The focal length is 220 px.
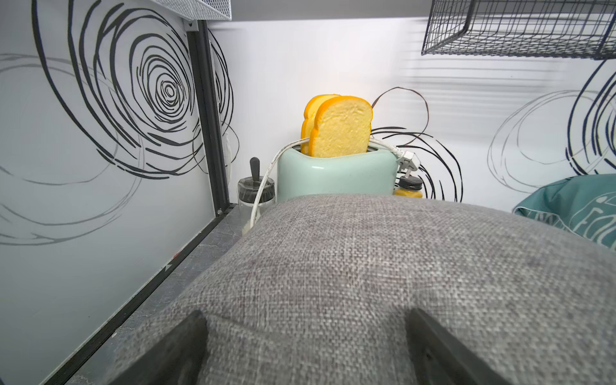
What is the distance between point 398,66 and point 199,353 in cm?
48.5

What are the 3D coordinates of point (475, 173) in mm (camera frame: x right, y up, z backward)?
(361, 39, -458)

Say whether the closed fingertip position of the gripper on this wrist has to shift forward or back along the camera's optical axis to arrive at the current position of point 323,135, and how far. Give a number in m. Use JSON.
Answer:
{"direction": "forward", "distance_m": 0.186}

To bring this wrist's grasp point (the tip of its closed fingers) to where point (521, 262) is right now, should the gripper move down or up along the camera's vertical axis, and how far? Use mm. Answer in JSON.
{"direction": "up", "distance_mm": 20}

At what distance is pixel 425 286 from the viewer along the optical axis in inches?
3.76

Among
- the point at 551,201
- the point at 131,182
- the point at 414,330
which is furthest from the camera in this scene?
the point at 551,201

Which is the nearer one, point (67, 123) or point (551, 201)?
point (67, 123)

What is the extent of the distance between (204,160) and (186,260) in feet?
0.717

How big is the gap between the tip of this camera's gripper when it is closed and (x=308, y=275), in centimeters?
1.6

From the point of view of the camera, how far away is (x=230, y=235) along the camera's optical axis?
412 mm

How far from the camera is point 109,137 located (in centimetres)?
29.1

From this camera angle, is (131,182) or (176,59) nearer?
(131,182)

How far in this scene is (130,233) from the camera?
1.099 feet

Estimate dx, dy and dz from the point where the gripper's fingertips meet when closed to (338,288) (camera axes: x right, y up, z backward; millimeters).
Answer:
(14, 10, -2)

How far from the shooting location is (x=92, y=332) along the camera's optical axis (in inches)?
11.20

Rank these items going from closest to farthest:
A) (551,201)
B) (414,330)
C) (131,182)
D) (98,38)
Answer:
(414,330), (98,38), (131,182), (551,201)

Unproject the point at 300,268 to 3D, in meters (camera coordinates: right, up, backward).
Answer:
(-0.003, -0.034, -0.105)

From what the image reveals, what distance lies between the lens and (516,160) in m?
0.440

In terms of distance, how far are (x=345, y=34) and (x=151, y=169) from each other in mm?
414

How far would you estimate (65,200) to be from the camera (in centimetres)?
25.2

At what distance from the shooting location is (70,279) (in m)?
0.263

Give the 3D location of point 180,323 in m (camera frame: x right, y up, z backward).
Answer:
(-0.048, -0.047, -0.082)

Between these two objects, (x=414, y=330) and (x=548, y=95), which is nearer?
(x=414, y=330)

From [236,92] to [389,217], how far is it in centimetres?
45.5

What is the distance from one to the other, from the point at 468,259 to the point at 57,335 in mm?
418

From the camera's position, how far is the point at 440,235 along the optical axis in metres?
0.121

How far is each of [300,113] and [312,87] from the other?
55 millimetres
